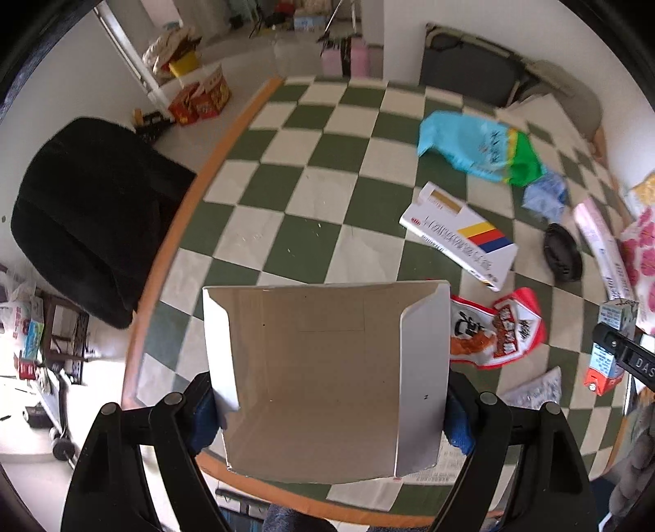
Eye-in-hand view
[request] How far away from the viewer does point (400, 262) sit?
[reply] About 0.270 m.
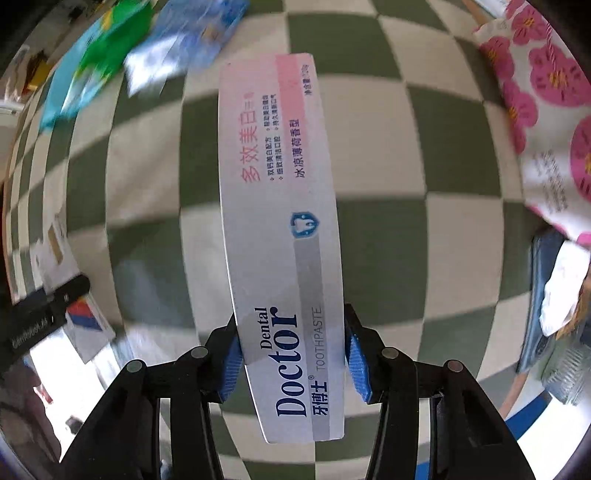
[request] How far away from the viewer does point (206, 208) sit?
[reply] About 0.171 m.
